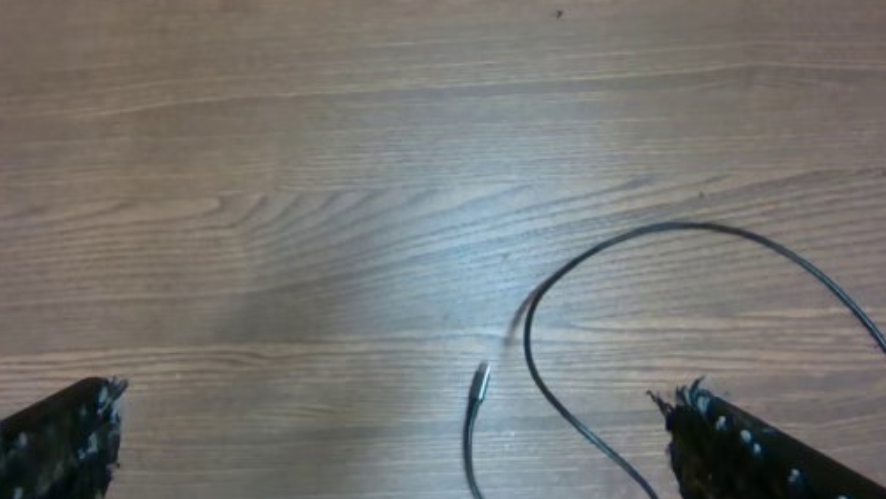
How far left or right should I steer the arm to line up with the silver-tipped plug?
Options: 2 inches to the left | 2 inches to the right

2 inches to the right

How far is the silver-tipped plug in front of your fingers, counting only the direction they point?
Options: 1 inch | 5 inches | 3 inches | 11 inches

11 inches

